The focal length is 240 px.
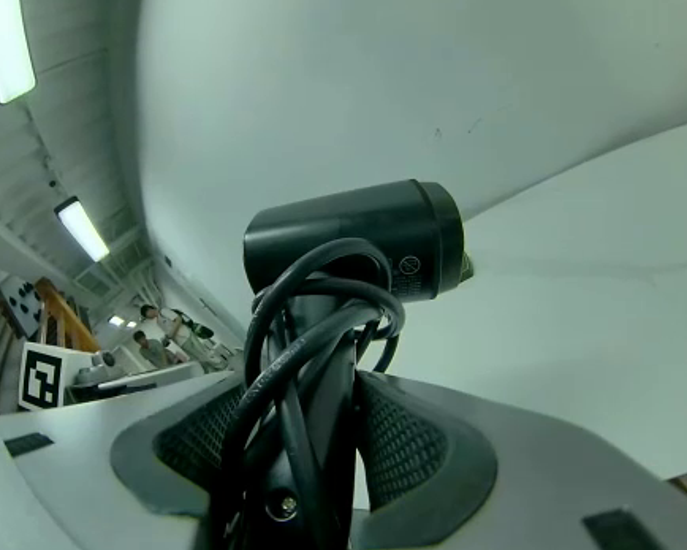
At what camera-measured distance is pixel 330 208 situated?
129 millimetres

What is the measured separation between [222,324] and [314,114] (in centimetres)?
340.0

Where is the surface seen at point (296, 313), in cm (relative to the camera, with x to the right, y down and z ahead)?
(-2.1, 1.8, 10.8)

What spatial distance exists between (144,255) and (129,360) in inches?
74.10

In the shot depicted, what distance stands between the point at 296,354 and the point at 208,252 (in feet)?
6.15

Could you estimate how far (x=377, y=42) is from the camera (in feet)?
1.25

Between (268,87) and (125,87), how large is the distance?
114.7 cm

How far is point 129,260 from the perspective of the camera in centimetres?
274.3

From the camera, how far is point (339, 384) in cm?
10.0

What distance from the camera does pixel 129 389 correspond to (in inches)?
5.95

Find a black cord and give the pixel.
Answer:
(301, 332)

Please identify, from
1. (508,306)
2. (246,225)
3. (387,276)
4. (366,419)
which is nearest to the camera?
(366,419)

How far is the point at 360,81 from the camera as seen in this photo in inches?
18.09

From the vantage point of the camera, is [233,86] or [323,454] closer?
[323,454]

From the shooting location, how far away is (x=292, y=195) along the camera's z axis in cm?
81.9

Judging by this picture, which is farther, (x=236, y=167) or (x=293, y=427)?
(x=236, y=167)

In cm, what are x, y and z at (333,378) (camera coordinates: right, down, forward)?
(-0.4, 4.5, 10.0)

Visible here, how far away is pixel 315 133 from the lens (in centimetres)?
60.8
